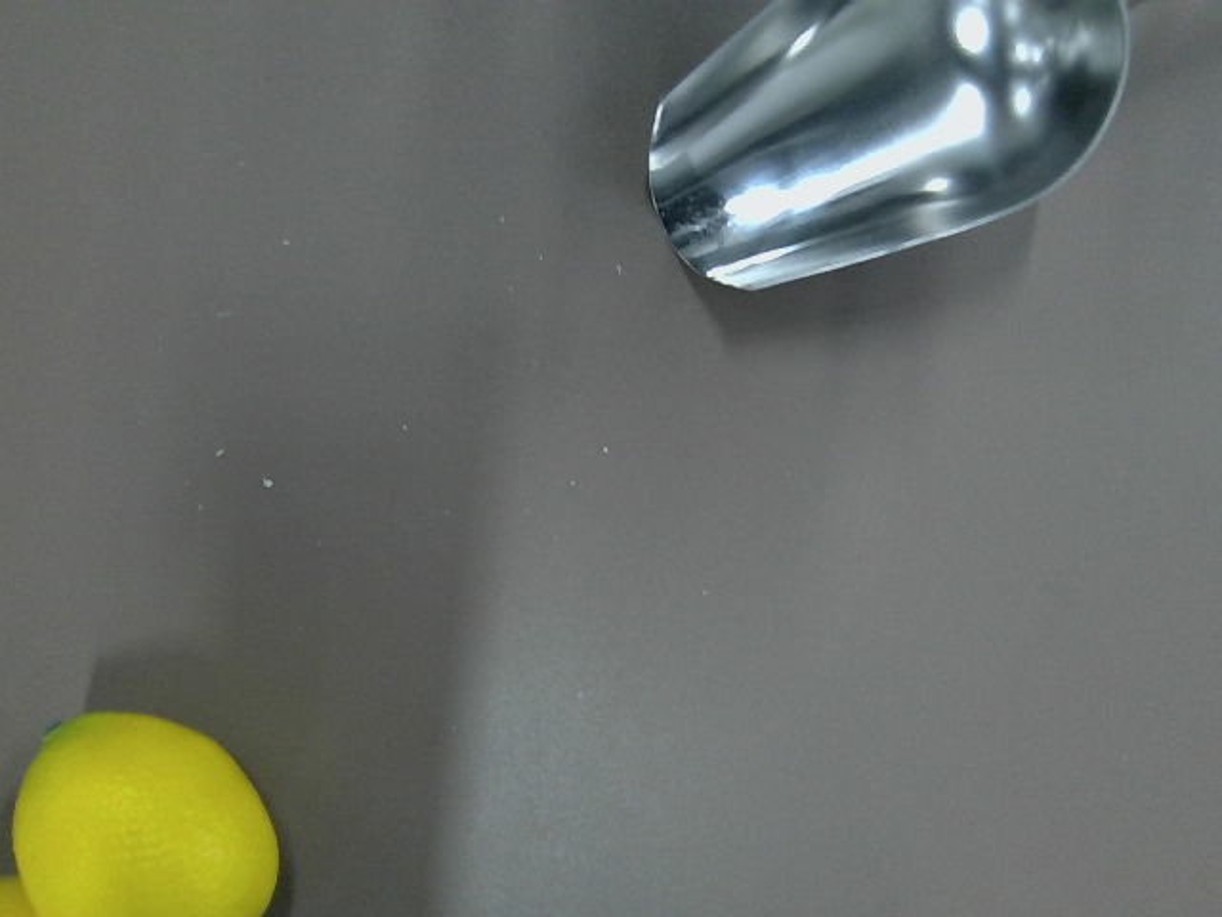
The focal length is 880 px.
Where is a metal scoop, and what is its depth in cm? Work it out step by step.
Location: (850, 132)
Opposite edges: (652, 144), (1095, 144)
Span in pixels = 1095 - 652 = 443 px
Real span ≈ 13.9 cm
Distance from the camera = focal length · real span / span in pixels = 880 · 13.9 / 443 = 27.6 cm
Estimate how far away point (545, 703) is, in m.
0.320
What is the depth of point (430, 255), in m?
0.311
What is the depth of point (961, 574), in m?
0.322
